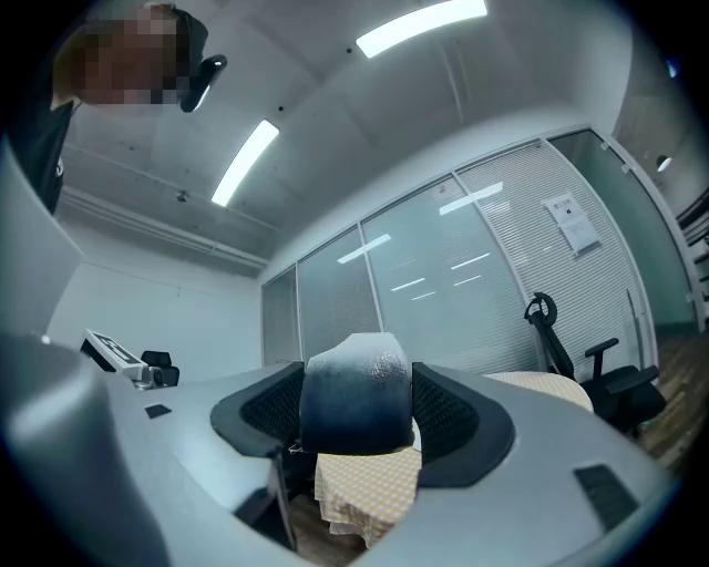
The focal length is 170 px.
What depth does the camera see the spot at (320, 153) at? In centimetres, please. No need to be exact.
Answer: About 204 centimetres.
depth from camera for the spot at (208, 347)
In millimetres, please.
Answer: Close to 1874 millimetres.
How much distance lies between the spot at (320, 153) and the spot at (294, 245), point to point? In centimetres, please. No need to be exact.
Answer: I'd say 142 centimetres.
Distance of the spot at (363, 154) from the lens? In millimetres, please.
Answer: It's 2007 millimetres away.
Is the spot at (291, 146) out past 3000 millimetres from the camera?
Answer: No
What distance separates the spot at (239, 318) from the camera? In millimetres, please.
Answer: The depth is 2384 millimetres.
